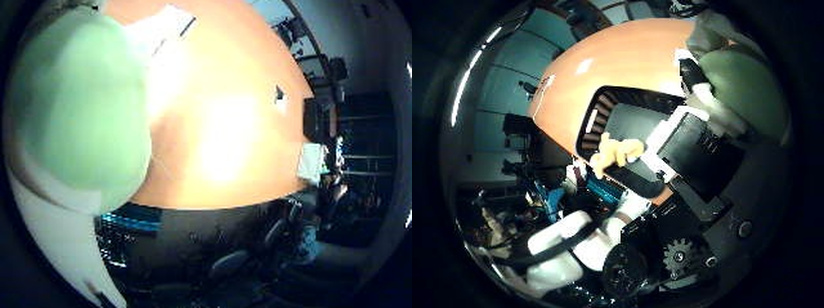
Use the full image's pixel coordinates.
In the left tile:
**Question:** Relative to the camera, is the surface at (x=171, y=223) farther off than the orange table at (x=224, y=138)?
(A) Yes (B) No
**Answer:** (A)

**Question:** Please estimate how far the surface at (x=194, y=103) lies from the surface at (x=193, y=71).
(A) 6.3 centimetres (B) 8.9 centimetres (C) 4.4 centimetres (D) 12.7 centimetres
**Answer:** (D)

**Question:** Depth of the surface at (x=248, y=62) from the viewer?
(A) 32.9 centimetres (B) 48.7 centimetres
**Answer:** (B)

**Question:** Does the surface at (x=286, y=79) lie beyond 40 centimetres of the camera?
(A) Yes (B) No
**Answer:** (A)

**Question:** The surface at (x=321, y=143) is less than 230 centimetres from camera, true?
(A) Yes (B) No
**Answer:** (A)

